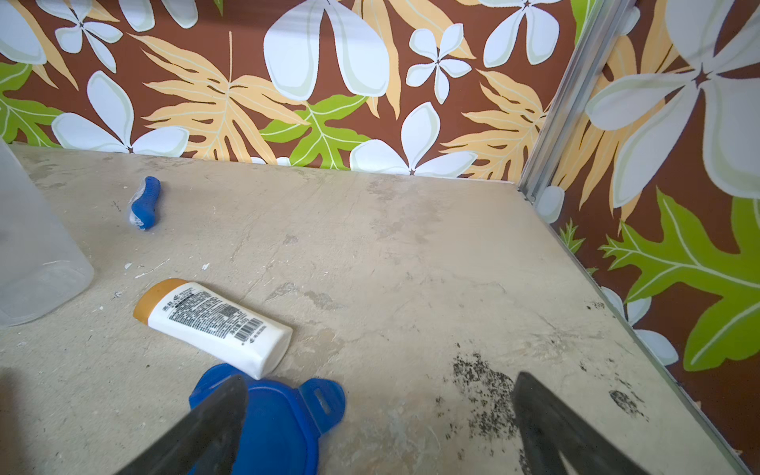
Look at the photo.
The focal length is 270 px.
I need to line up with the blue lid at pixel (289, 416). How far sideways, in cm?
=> 5.7 cm left
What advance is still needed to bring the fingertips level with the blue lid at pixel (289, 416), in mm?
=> 41 mm
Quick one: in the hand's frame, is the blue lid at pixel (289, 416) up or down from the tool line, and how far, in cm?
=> 8.3 cm down
